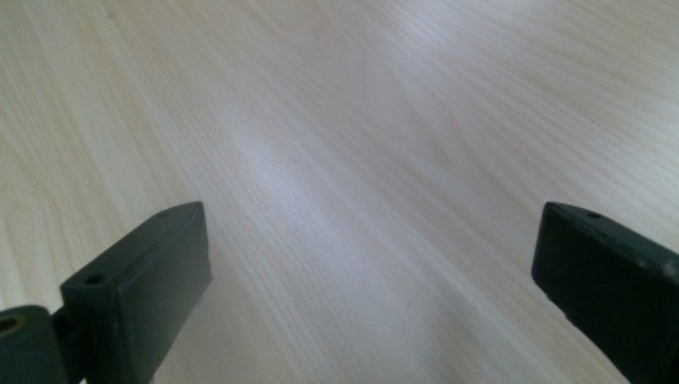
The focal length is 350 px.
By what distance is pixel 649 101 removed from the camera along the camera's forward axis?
0.606ft

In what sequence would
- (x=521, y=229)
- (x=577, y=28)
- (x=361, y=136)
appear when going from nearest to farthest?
(x=521, y=229) → (x=361, y=136) → (x=577, y=28)

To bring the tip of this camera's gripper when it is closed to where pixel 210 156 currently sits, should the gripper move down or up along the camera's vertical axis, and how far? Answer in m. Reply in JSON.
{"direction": "up", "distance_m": 0.025}

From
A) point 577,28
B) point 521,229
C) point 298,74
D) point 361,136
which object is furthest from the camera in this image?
point 577,28

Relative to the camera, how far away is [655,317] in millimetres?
63

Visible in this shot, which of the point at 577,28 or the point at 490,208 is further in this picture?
the point at 577,28

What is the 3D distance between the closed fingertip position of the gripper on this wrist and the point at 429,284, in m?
0.044

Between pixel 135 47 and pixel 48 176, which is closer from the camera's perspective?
pixel 48 176

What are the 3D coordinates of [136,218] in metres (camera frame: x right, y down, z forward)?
(-0.084, 0.011, 0.144)

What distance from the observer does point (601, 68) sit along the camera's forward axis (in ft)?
0.647

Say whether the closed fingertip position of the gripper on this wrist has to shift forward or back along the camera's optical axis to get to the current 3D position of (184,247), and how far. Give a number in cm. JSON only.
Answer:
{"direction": "back", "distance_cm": 3.0}

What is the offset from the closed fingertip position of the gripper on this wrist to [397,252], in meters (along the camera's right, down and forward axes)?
(0.015, 0.016, 0.028)

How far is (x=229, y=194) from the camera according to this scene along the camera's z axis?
151 mm

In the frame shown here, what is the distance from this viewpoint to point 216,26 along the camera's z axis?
0.207 metres

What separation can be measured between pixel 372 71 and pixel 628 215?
0.455ft

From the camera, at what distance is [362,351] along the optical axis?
122mm

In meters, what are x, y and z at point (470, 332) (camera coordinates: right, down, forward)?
(0.048, 0.051, 0.126)

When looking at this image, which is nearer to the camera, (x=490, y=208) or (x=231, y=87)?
(x=490, y=208)

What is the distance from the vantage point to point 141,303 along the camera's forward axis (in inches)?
2.58

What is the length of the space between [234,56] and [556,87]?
0.587 feet

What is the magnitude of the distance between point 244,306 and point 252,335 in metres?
0.011

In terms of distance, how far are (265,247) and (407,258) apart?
0.188 feet

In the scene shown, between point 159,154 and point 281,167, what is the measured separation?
2.24 inches

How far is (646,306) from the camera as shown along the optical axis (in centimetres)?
6.5

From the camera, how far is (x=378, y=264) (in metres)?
0.138

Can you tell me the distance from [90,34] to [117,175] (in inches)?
4.21

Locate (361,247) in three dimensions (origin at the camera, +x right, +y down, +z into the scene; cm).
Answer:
(0.9, 2.2, 14.1)
